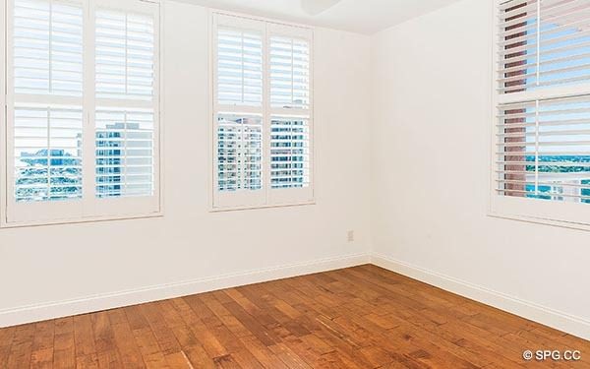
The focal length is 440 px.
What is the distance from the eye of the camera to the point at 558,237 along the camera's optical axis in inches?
116

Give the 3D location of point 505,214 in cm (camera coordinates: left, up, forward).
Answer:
(-159, -22, 329)

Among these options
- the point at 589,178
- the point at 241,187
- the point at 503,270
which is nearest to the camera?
the point at 589,178

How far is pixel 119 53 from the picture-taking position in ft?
11.0

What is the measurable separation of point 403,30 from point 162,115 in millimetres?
2423

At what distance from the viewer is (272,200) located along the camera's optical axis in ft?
13.4

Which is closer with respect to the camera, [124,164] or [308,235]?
[124,164]

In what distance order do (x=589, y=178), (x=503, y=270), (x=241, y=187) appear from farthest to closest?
1. (x=241, y=187)
2. (x=503, y=270)
3. (x=589, y=178)

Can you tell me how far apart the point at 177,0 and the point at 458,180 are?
9.09ft

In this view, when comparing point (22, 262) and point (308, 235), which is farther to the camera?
point (308, 235)

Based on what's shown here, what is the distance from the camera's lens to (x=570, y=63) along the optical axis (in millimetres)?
2875

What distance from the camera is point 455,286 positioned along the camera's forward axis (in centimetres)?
371

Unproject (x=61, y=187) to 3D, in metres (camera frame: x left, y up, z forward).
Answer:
(1.70, -0.02, 3.18)

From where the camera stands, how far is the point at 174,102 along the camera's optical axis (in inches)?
142

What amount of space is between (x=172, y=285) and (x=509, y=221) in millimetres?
2726

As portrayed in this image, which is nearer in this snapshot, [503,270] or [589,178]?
[589,178]

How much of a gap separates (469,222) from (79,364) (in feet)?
9.81

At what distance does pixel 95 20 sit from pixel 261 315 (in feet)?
8.31

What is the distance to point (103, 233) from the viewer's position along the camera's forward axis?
133 inches

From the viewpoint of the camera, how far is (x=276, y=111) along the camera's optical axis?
13.4 ft

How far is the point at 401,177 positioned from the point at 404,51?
48.2 inches

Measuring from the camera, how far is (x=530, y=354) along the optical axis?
2574 millimetres

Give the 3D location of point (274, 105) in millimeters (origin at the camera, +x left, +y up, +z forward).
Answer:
(188, 734, 4059)
